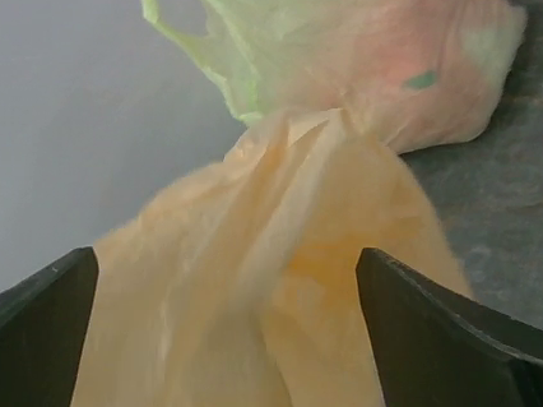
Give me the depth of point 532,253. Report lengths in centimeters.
47.6 cm.
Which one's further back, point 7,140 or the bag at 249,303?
Point 7,140.
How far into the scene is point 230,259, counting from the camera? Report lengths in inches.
7.0 in.
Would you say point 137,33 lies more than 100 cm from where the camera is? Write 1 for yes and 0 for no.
0
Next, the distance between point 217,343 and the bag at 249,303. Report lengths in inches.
0.7 in.
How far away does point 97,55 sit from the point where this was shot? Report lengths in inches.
26.5 in.
